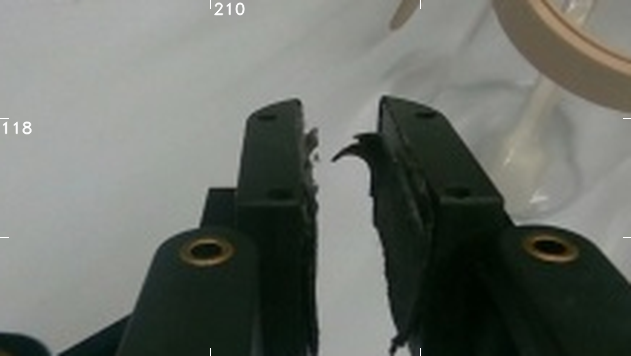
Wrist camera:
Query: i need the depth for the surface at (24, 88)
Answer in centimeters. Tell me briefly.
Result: The distance from the camera to the surface at (24, 88) is 25.0 centimetres.
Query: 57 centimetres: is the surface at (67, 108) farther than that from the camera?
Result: no
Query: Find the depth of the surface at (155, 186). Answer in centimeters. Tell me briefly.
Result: The surface at (155, 186) appears at a camera distance of 24.1 centimetres.
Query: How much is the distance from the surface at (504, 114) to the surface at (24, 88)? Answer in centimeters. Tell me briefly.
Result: A string stretched from the surface at (504, 114) to the surface at (24, 88) would measure 21.5 centimetres.
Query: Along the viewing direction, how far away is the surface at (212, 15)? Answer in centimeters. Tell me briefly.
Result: The distance between the lens and the surface at (212, 15) is 29.4 centimetres.
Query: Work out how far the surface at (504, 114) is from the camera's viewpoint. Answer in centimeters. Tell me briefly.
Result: The surface at (504, 114) sits 30.2 centimetres from the camera.
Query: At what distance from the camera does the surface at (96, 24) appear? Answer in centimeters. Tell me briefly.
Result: The camera is separated from the surface at (96, 24) by 27.6 centimetres.
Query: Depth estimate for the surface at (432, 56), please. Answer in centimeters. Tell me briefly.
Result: Seen from the camera, the surface at (432, 56) lies at a depth of 31.3 centimetres.
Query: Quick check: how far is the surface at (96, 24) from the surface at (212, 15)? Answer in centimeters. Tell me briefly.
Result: Going straight from the surface at (96, 24) to the surface at (212, 15) covers 5.3 centimetres.
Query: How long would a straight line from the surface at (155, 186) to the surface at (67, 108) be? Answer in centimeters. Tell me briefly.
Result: The distance from the surface at (155, 186) to the surface at (67, 108) is 5.0 centimetres.
